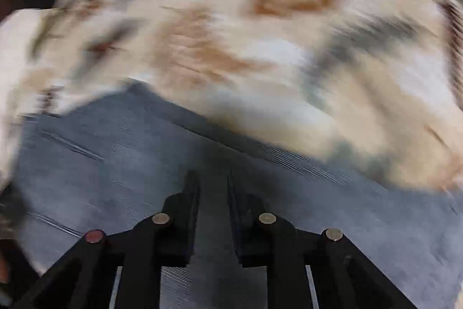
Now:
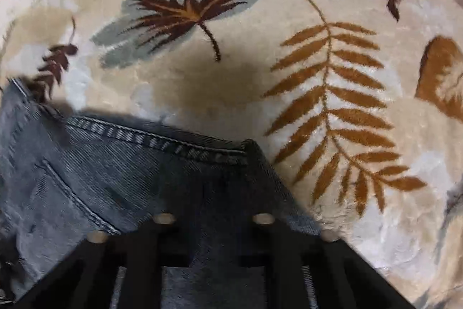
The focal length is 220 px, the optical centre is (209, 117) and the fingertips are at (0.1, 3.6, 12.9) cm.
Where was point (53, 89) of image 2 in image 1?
[52, 110]
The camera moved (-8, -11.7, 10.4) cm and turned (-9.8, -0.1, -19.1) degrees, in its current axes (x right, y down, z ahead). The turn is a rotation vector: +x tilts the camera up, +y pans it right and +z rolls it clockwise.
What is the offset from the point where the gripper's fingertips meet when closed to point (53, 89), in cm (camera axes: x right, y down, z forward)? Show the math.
Same point in image 1: (52, 110)
Lens distortion: too large to triangulate
Depth by eye ≈ 18.4 cm
Right of the camera ≈ -16.2 cm
Down from the camera ≈ -2.9 cm
Offset = (right, down, depth) − fingertips = (-16.2, -2.9, 18.4) − (0.1, 3.6, 12.9) = (-16.3, -6.5, 5.5) cm
Is that point where the fingertips would close? no
